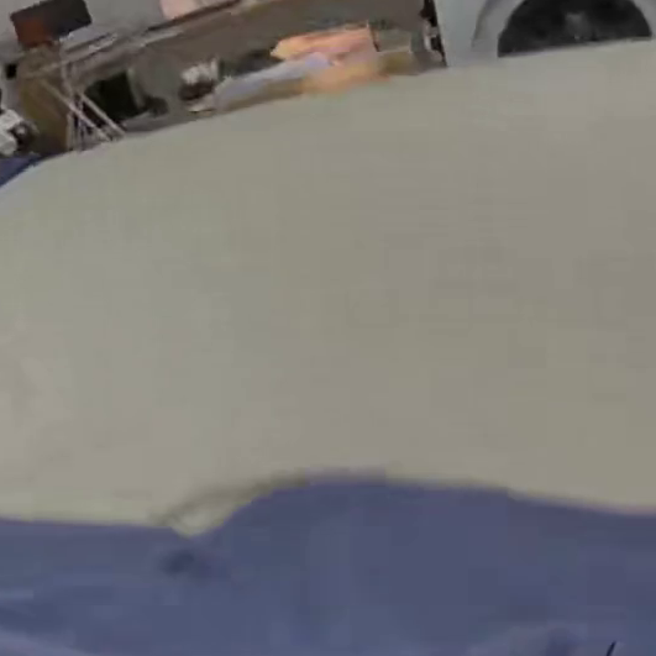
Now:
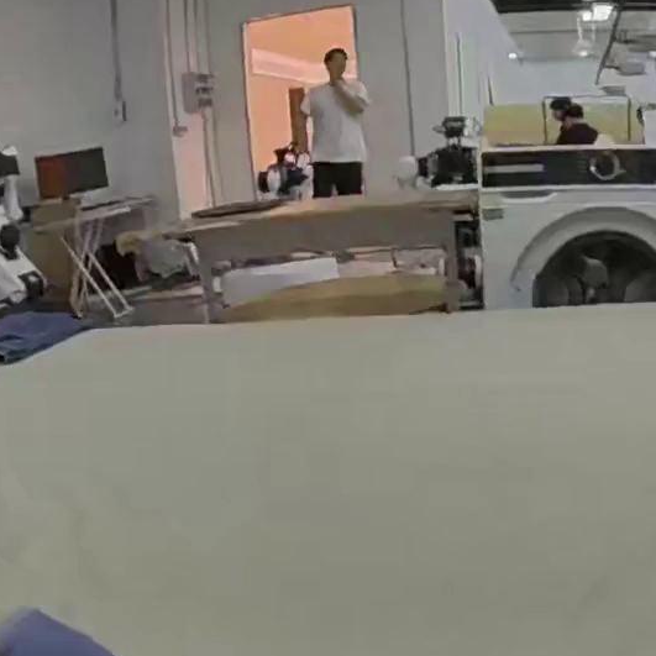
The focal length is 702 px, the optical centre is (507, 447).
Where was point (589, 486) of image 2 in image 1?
[439, 220]
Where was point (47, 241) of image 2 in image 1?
[33, 90]
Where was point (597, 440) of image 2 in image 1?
[471, 174]
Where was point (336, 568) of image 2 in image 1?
[147, 338]
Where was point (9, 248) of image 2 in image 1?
out of view
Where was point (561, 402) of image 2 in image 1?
[453, 142]
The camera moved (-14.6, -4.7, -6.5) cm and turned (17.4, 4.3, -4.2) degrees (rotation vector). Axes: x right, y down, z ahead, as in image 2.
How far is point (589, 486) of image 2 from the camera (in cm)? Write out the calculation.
In image 1: (439, 220)
Lens distortion: too large to triangulate
Depth by eye ≈ 56.7 cm
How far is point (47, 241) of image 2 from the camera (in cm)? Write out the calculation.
In image 1: (33, 90)
Lens distortion: too large to triangulate
Depth by eye ≈ 407.3 cm
